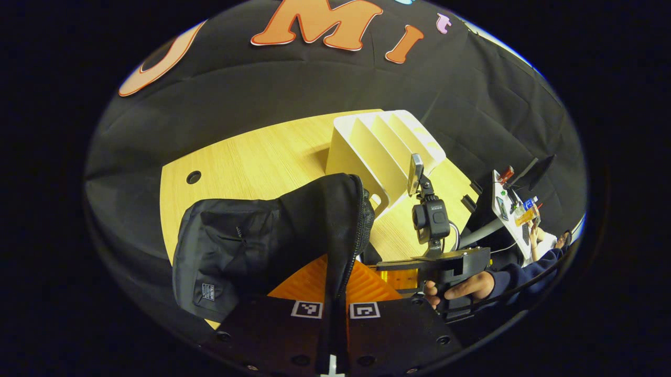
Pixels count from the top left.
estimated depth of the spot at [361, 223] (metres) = 0.13
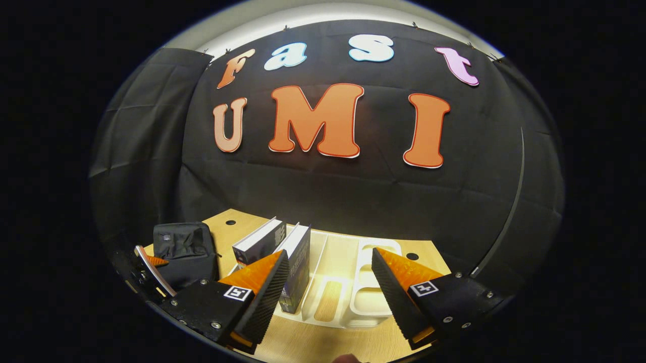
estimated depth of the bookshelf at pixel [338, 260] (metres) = 0.39
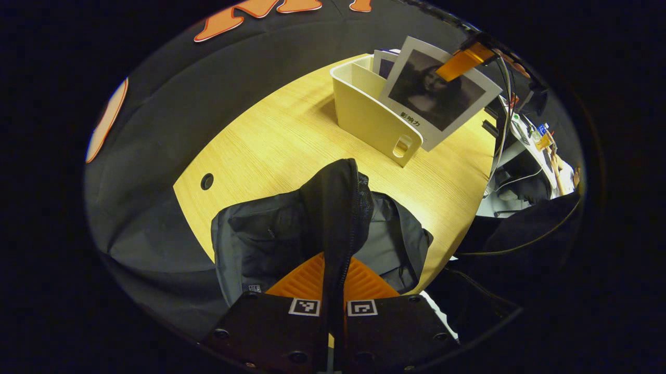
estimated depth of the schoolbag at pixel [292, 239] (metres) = 0.31
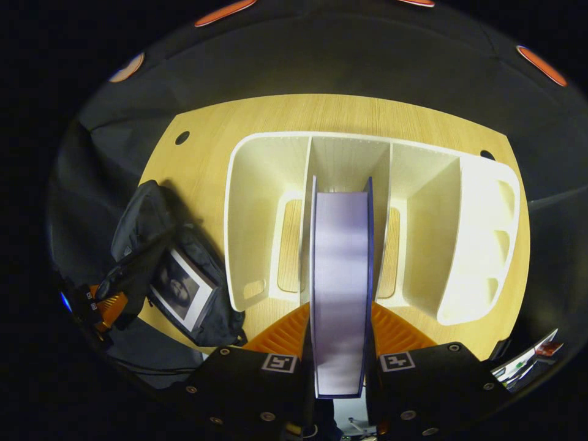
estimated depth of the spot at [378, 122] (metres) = 0.36
